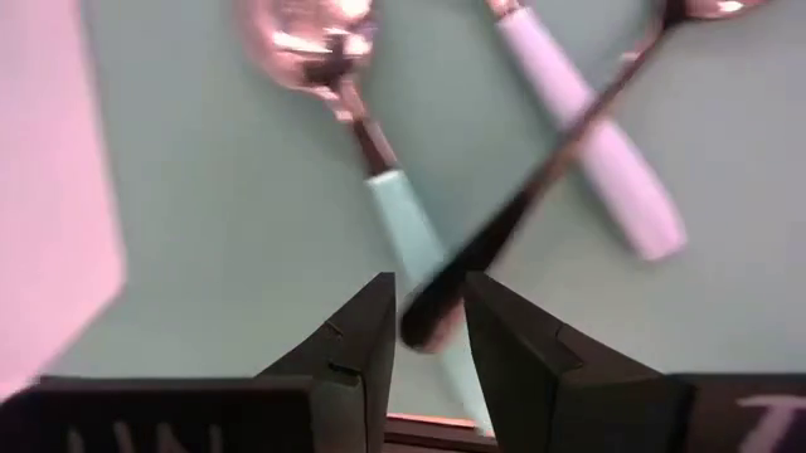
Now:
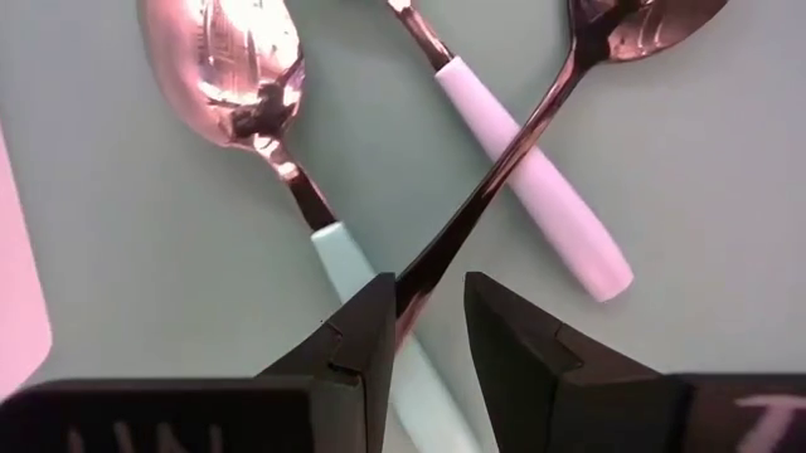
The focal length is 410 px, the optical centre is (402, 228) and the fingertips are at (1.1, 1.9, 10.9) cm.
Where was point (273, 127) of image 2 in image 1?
[340, 75]
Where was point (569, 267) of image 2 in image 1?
[619, 225]
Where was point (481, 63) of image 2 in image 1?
[556, 14]
